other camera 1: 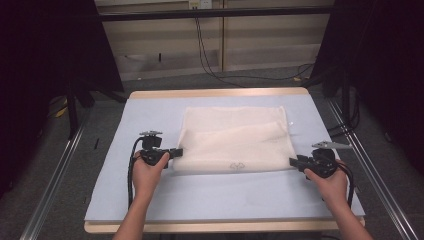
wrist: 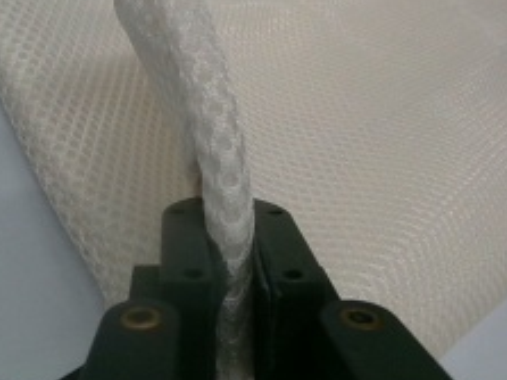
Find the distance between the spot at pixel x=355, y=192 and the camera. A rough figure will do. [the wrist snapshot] Looks like 21cm.
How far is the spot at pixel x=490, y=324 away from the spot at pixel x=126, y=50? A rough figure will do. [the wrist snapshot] Somewhere around 19cm.
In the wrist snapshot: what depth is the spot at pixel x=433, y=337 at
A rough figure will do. Close to 20cm.
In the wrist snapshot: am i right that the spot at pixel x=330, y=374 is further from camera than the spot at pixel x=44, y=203 No
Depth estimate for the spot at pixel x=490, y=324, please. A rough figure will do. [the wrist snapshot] Estimated at 23cm.
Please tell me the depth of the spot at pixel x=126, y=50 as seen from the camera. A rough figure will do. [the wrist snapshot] About 16cm from the camera.
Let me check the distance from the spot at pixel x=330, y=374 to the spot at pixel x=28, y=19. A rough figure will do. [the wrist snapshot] Roughly 14cm in a straight line.
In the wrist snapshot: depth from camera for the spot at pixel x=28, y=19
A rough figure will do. It's about 15cm away.
